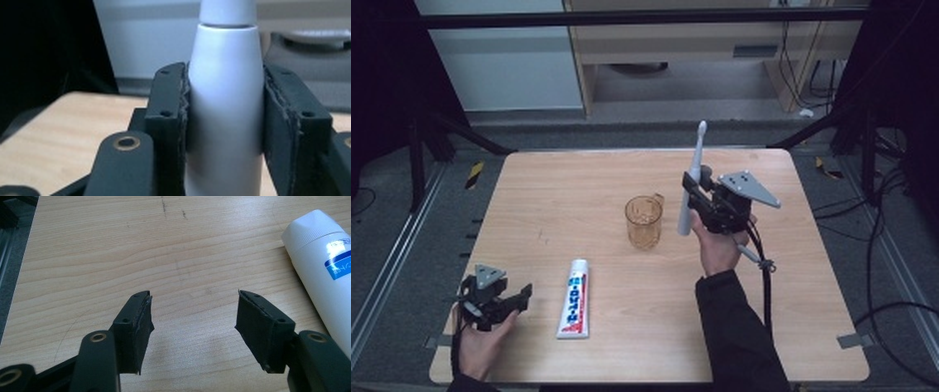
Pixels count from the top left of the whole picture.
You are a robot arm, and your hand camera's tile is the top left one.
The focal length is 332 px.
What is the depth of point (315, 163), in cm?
7.6
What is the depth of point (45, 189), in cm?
42.6
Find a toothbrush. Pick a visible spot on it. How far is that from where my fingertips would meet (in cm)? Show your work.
Where the fingertips would meet: pixel (219, 89), depth: about 11.2 cm
Toothbrush: pixel (225, 116), depth: about 9.2 cm
Forward = object depth - fingertip depth = 9.2 - 11.2 = -2.0 cm
Right of the fingertips: about 0.0 cm
Down from the fingertips: about 0.6 cm
Distance = sqrt(forward^2 + right^2 + down^2) = sqrt((-2.0)^2 + 0.0^2 + 0.6^2) = 2.1 cm
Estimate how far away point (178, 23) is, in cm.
153.2
